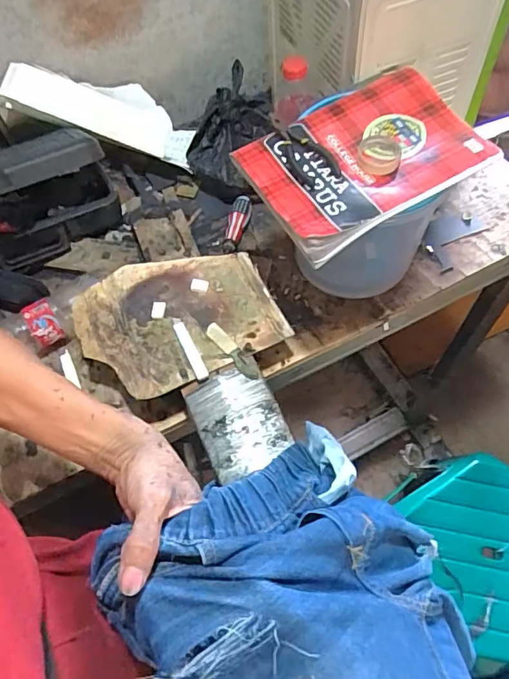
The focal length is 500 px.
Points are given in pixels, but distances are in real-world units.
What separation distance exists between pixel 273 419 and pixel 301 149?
0.304 metres

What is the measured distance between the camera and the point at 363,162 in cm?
54.9

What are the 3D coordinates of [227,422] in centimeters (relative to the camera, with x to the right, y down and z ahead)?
(-3.1, 9.4, 56.8)

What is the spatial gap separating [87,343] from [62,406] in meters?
0.217

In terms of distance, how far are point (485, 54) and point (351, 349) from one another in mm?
429

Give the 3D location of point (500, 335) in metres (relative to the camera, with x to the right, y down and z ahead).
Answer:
(0.804, -0.012, 1.629)

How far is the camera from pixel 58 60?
2.614ft

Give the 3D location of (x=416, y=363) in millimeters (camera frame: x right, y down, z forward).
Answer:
(479, 71, 1475)

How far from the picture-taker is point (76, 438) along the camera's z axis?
41.4 centimetres

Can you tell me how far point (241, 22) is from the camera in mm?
840

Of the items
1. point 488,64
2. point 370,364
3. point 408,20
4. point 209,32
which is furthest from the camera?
point 370,364

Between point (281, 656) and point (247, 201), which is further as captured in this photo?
point (247, 201)

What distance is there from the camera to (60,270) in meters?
0.749

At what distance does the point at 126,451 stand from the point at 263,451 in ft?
0.625

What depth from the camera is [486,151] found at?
54.3 cm

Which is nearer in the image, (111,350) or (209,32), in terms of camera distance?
(111,350)

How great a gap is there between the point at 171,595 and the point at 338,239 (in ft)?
1.161

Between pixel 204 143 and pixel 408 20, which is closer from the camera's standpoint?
pixel 408 20

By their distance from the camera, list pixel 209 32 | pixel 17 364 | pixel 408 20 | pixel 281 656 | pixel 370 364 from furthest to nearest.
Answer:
1. pixel 370 364
2. pixel 209 32
3. pixel 408 20
4. pixel 17 364
5. pixel 281 656

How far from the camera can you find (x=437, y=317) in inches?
52.73

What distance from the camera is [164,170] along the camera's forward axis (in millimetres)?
837

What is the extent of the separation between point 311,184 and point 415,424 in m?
1.034

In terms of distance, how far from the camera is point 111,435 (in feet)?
1.340
